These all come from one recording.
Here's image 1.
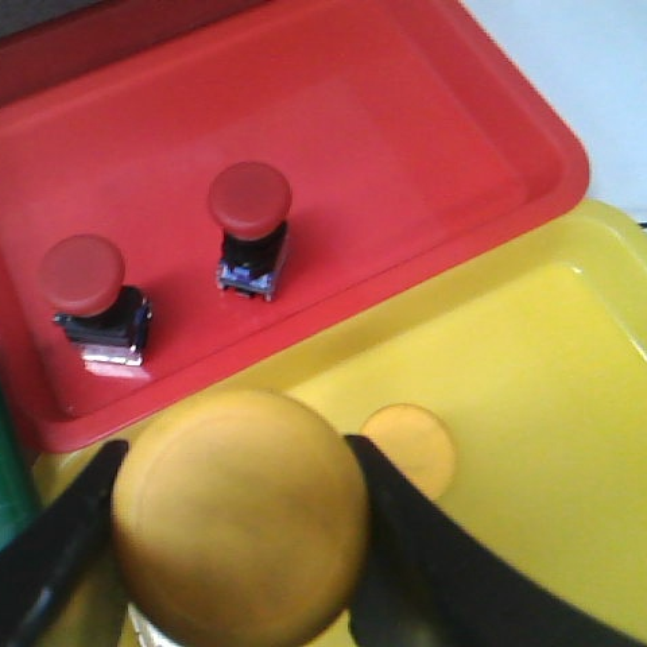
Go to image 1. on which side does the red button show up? left
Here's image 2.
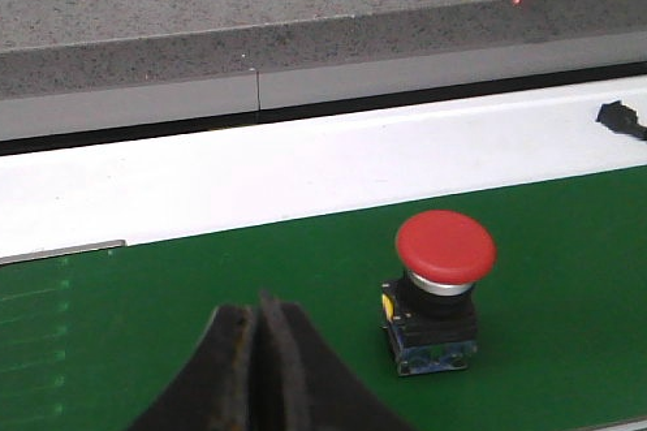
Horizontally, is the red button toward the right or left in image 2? right
